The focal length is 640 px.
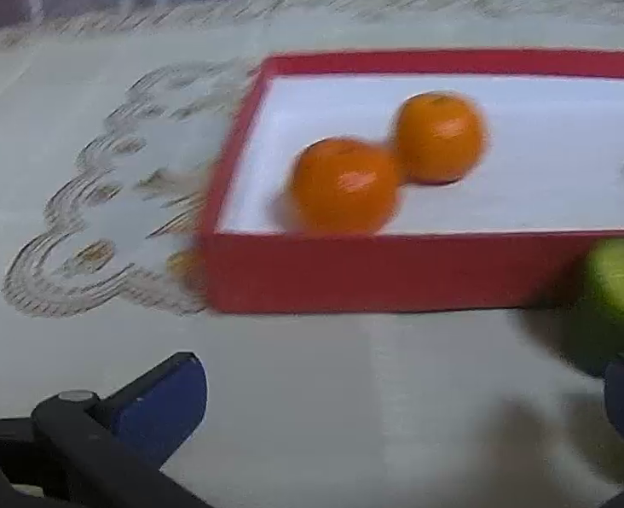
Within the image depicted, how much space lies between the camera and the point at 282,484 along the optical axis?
0.161m

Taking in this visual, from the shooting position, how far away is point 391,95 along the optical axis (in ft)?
1.161

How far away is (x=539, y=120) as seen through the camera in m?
0.331

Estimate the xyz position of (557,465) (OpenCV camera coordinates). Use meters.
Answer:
(0.065, 0.059, 0.157)

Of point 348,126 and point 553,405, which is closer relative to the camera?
point 553,405

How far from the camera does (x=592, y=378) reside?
182 mm

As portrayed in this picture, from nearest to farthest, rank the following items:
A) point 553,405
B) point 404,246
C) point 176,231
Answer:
point 553,405 < point 404,246 < point 176,231

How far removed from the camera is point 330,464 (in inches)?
6.53

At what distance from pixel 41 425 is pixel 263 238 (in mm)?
117

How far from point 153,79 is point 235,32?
0.110 metres

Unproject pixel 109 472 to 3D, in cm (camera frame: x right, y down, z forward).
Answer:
(-2.8, 2.9, 7.9)

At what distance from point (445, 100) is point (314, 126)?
9.0cm

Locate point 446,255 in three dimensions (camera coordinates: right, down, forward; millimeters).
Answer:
(42, 1, 197)

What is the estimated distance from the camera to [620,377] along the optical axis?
0.118 m

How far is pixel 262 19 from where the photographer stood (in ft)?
1.781

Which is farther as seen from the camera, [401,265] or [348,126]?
[348,126]

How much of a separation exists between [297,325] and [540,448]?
9.0cm

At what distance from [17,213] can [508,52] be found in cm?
28.1

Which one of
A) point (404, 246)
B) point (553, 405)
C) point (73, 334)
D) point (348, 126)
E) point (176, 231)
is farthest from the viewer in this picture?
point (348, 126)

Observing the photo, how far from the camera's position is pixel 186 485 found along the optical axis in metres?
0.162

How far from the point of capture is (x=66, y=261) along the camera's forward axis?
254mm

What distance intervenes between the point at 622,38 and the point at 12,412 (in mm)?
531

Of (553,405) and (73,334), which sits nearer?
(553,405)
